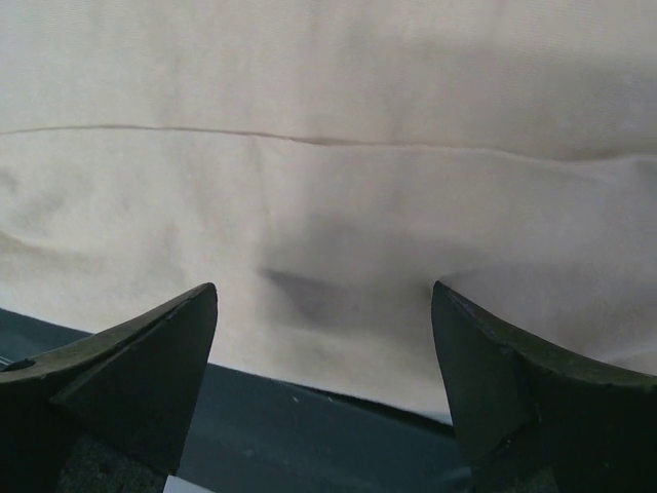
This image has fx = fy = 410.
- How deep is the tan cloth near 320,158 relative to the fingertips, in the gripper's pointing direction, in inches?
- That'd be 1.3 in.
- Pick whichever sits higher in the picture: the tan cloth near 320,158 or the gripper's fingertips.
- The tan cloth near 320,158 is higher in the picture.
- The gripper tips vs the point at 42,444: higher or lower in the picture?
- In the picture, the gripper tips appear higher than the point at 42,444.
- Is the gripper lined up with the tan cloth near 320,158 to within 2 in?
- yes
